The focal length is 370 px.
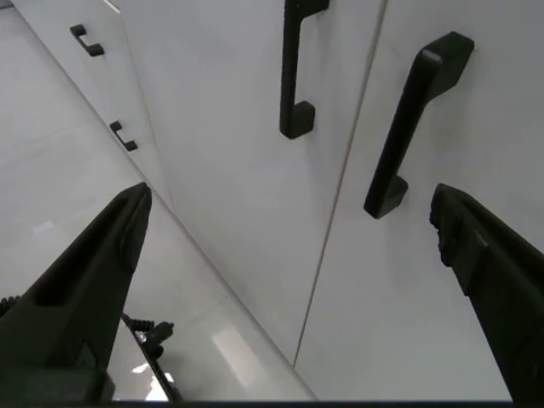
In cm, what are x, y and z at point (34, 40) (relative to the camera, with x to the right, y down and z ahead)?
(-94.7, -65.4, 145.3)

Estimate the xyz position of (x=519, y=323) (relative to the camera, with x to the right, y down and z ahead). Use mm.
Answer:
(54, 26, 81)

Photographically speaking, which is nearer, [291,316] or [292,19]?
[292,19]

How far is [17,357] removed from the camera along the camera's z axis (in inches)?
2.48

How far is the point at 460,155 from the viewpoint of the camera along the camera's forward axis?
170mm

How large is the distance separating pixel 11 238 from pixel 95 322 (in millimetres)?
1066

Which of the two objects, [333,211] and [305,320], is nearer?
[333,211]

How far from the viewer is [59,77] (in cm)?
129.5

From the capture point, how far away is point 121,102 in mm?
766

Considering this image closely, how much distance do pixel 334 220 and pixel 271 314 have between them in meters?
0.35

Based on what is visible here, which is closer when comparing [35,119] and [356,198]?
[356,198]

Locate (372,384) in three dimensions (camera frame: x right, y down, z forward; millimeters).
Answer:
(105, 190, 388)

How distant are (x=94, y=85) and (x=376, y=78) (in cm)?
91.5

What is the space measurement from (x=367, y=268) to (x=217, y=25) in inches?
8.95

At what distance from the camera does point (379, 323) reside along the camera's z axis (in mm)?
311

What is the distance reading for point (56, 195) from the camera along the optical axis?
1005mm

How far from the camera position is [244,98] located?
1.049ft

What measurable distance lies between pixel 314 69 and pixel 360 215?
103 millimetres

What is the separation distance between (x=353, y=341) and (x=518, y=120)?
289 millimetres

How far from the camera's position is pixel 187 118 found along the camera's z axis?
0.48 m

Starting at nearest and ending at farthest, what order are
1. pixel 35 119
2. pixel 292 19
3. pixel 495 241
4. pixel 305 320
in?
pixel 495 241 → pixel 292 19 → pixel 305 320 → pixel 35 119

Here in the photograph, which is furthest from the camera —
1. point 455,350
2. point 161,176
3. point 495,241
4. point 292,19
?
point 161,176

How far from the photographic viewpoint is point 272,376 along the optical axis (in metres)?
0.70
